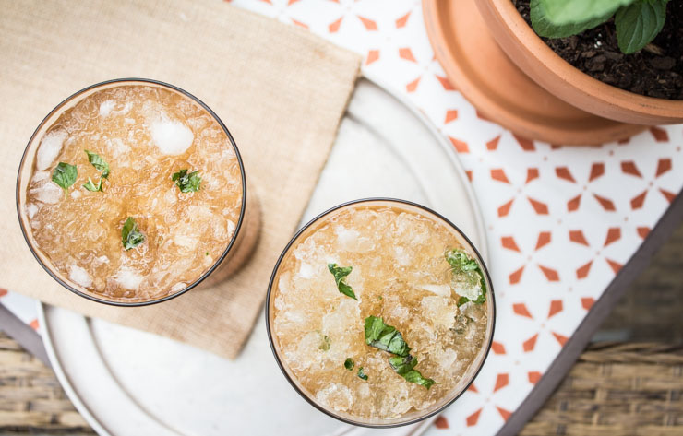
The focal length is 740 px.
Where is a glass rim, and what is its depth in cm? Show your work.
Position in the image: (143, 83)
Endpoints: (108, 304), (150, 79)
Size in pixels = √((150 − 108)² + (304 − 79)²) = 229 px
True size ≈ 8.5 cm
Distance from the camera = focal length × true size / size in pixels = 740 × 8.5 / 229 = 27.5 cm
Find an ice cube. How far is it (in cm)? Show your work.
Position in the image: (172, 136)
Endpoints: (151, 129), (191, 144)
Size in pixels = √((191 − 151)² + (144 − 129)²) = 43 px
True size ≈ 1.6 cm
Distance from the camera = focal length × true size / size in pixels = 740 × 1.6 / 43 = 27.5 cm
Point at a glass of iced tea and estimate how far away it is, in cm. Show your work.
Position in the image: (135, 194)
Endpoints: (24, 156), (257, 235)
Size in pixels = √((257 − 24)² + (235 − 156)²) = 246 px
True size ≈ 9.3 cm
Distance from the camera = focal length × true size / size in pixels = 740 × 9.3 / 246 = 28.0 cm
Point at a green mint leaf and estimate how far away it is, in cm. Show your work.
Position in the image: (396, 347)
Endpoints: (366, 318), (427, 388)
Size in pixels = √((427 − 366)² + (388 − 318)²) = 93 px
True size ≈ 3.4 cm
Distance from the camera = focal length × true size / size in pixels = 740 × 3.4 / 93 = 27.1 cm
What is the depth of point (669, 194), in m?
0.33
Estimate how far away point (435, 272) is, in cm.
27.6
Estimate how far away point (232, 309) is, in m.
0.32
